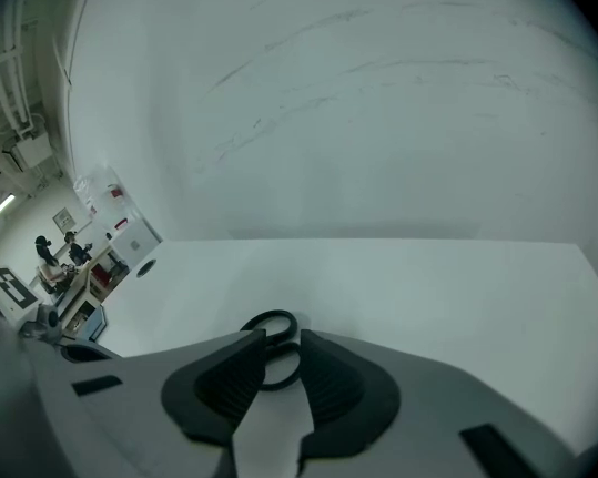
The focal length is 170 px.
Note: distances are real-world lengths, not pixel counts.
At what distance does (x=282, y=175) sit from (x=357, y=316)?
0.356 metres

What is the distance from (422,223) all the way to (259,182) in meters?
0.405

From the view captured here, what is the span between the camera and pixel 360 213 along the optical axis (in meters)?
0.379

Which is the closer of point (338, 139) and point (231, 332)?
point (231, 332)

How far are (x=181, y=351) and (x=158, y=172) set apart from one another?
0.816 metres

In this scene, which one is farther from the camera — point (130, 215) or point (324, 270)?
point (130, 215)

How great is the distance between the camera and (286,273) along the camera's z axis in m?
0.187

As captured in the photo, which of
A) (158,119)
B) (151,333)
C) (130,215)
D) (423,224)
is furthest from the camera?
(130,215)

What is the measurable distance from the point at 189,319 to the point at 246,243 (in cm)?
14.5

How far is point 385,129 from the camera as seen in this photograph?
0.261m

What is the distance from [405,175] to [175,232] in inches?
41.77

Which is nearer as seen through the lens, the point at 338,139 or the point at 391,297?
the point at 391,297

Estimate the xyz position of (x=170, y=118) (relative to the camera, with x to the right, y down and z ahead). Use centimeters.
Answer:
(-38.7, -38.8, 37.1)

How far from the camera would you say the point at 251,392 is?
2.88 inches

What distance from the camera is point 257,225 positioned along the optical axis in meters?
0.527

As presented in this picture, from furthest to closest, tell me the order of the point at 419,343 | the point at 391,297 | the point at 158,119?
the point at 158,119 > the point at 391,297 > the point at 419,343

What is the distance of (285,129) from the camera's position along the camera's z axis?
12.66 inches

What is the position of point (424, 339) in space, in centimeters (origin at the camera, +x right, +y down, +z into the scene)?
(9.1, 6.9, 9.4)

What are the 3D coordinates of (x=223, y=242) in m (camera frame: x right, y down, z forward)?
(-0.142, 0.006, 0.297)

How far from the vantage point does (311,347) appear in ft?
0.291

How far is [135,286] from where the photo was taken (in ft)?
0.897

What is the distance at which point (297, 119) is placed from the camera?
0.302 metres

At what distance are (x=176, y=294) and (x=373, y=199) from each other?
413mm
